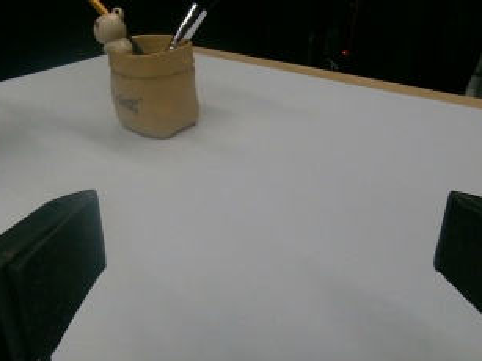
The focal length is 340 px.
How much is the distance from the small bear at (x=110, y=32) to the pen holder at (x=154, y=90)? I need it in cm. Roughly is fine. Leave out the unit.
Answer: 6
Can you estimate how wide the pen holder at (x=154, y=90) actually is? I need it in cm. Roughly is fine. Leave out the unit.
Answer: 8
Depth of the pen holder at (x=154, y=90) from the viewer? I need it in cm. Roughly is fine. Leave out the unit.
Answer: 29
